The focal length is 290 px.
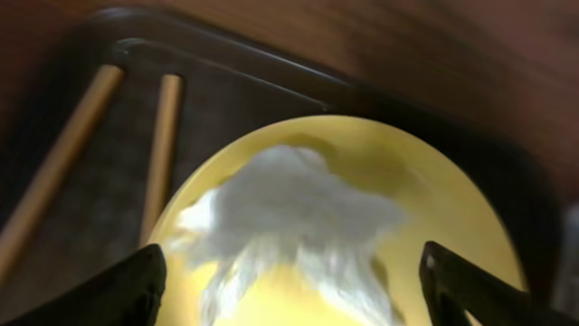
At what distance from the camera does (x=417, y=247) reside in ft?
0.541

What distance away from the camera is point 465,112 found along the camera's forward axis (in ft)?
0.614

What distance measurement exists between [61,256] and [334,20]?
219 millimetres

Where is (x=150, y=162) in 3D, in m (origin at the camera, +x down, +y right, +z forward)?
(0.000, -0.080, 0.173)

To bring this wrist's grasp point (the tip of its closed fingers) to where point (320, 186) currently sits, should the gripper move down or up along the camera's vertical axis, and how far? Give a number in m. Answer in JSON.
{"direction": "up", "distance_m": 0.020}

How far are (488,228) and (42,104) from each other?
0.882ft

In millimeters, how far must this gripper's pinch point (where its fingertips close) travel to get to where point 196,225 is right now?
77

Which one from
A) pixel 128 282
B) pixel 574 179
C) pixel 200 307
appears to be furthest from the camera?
pixel 574 179

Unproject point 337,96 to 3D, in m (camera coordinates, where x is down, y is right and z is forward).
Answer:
(-0.041, 0.032, 0.183)

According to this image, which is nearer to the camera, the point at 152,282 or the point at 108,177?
the point at 152,282

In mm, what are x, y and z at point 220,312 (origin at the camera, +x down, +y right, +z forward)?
(82, -36, 158)

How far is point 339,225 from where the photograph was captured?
167 mm

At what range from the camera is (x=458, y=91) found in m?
0.190

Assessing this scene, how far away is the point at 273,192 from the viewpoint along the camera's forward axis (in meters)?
0.168

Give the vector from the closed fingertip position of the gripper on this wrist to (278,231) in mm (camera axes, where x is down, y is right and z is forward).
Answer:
(4, -5, 71)

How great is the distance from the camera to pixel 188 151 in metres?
0.175

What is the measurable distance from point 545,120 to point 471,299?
0.609 ft

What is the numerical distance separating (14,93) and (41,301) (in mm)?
125

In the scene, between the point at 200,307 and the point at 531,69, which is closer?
the point at 200,307

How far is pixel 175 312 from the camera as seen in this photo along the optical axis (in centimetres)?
15.3

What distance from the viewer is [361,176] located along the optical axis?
165 mm

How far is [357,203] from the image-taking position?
0.546ft

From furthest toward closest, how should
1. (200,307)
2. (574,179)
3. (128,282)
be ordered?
1. (574,179)
2. (200,307)
3. (128,282)

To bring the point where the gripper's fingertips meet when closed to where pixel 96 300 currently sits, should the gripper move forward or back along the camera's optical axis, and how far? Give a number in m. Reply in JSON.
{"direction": "back", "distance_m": 0.029}

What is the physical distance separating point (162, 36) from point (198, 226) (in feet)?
0.395

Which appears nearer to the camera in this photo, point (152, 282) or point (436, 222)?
point (152, 282)

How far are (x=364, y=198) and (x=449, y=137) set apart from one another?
6.9cm
